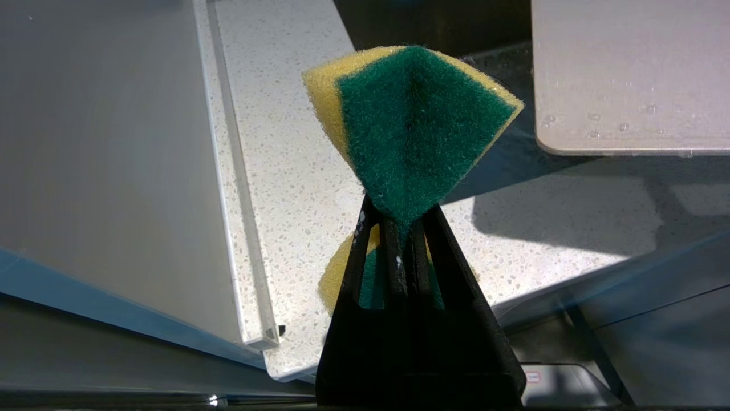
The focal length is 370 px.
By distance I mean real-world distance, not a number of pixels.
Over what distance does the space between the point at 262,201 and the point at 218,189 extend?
0.052m

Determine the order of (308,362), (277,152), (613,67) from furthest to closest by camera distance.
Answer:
(277,152) → (308,362) → (613,67)

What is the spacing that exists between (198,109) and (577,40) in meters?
0.308

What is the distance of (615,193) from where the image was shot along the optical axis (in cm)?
35.0

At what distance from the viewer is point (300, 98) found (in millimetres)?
423

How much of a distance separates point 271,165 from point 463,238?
205mm

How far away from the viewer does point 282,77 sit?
44.5cm

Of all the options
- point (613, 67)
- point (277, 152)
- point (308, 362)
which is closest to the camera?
point (613, 67)

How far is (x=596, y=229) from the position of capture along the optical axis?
1.096ft

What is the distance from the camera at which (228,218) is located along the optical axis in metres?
0.307

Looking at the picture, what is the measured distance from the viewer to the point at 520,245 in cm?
33.1

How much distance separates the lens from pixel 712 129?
199 mm

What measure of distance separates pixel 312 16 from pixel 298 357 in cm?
43.4

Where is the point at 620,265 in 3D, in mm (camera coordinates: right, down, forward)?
(225, 48, 326)

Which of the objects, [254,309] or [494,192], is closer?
[254,309]

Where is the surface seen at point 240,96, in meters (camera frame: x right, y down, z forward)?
(-0.147, -0.134, 0.434)

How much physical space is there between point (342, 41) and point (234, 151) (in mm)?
224

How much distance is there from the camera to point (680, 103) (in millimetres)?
209

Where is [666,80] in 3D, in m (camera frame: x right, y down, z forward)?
(0.177, -0.077, 0.216)

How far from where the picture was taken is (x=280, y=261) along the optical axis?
33.4 centimetres

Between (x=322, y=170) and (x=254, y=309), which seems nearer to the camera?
(x=254, y=309)

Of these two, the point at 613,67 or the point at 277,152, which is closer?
the point at 613,67

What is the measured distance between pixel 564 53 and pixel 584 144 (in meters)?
0.069
